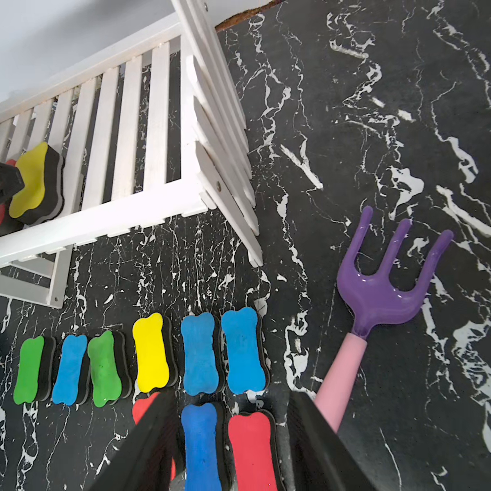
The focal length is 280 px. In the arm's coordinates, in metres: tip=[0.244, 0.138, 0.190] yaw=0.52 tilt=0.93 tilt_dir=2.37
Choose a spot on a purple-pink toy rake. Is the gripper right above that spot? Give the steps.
Purple-pink toy rake: pixel (383, 289)
Spot straight below the gripper: (303, 389)
Offset right in the image ≈ 0.079 m
Offset up in the image ≈ 0.077 m
Image right, in the arm's axes = (cos(yaw), sin(yaw)) = (cos(0.52), sin(0.52)) = (0.868, 0.497)
Image up, in the arm's axes = (-sin(yaw), cos(yaw)) = (-0.497, 0.868)
Move = offset right * image right + offset up * image up = 0.079 * (0.868, 0.497) + 0.077 * (-0.497, 0.868) = (0.030, 0.106) m
Target = tip + move = (0.244, 0.138) + (0.030, 0.106) = (0.274, 0.244) m
Length of the move = sqrt(0.030^2 + 0.106^2) = 0.110 m
Lined up (within 0.02 m)? 0.110 >= 0.02, so no
